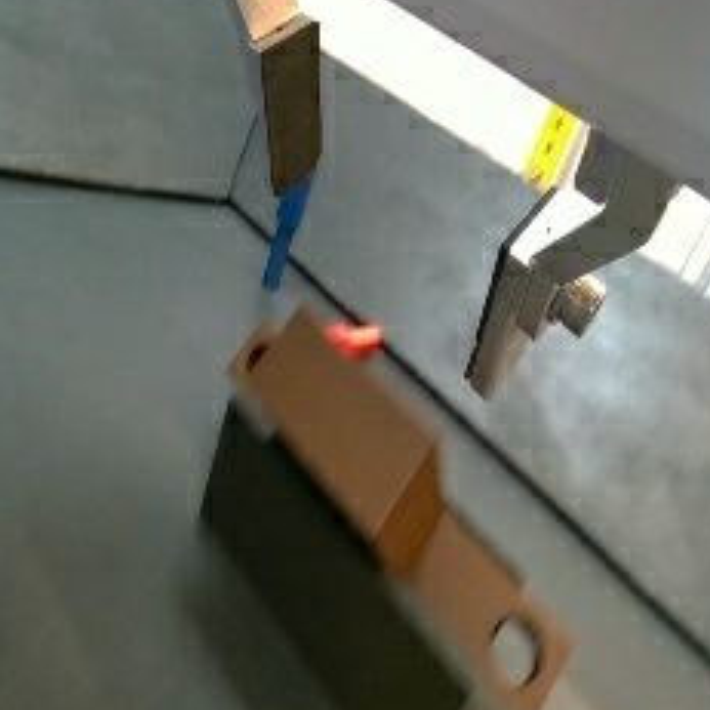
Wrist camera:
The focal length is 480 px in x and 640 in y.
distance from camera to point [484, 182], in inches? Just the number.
18
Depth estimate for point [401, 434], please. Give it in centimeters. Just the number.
15
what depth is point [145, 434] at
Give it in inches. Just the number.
9
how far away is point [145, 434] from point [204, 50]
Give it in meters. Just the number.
0.38
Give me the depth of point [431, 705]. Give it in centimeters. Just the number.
15
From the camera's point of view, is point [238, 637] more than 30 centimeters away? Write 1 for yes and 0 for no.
0
